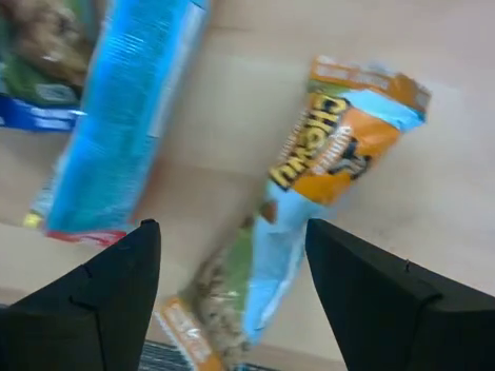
Which way should the gripper move sideways to get away from the orange-and-blue bar at pixel <316, 192>, left or right?
left
Is the orange-and-blue bar at pixel <316, 192> to the left or right of the plain blue bar at pixel <126, 117> in the image?
right
In image coordinates, must the orange-and-blue bar at pixel <316, 192> move up or down to reach the plain blue bar at pixel <126, 117>?
up
